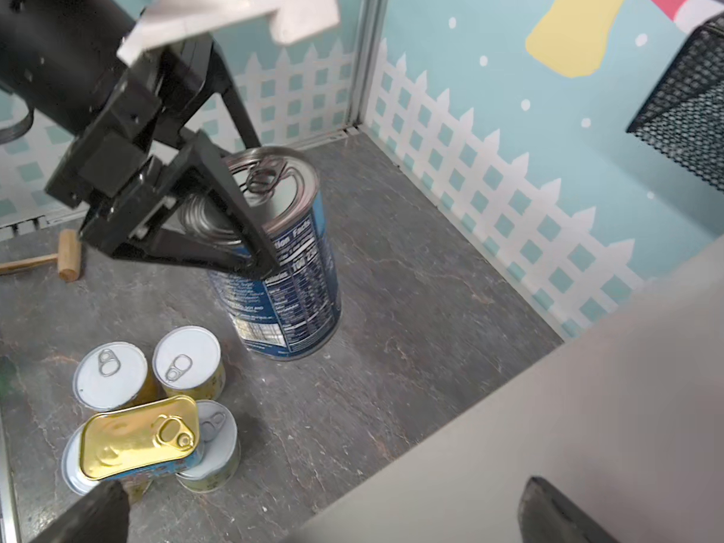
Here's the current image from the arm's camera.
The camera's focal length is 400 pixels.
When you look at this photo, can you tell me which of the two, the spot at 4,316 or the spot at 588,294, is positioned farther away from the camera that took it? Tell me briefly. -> The spot at 588,294 is further away.
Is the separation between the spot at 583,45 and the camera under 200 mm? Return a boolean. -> false
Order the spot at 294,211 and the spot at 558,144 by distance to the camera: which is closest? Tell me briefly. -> The spot at 294,211, it seems.
